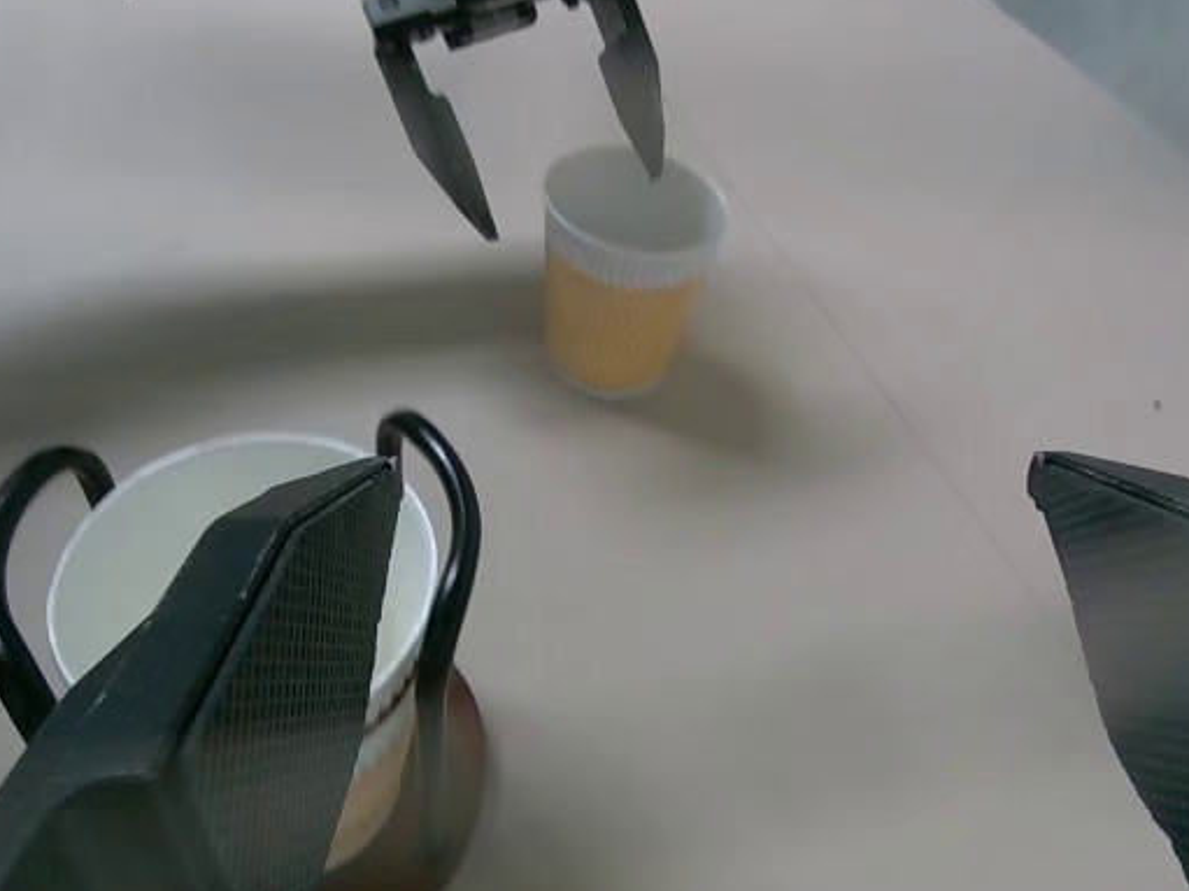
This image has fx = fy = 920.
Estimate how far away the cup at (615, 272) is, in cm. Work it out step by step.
Physical size ≈ 6.2 cm
Edge pixels: (547, 272), (706, 272)
Size in the image = 706 - 547 = 159 px
Depth = focal length * physical size / size in the image = 920 * 6.2 / 159 = 35.9 cm
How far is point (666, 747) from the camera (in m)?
0.30
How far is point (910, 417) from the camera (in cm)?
43.5
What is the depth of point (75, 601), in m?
0.16
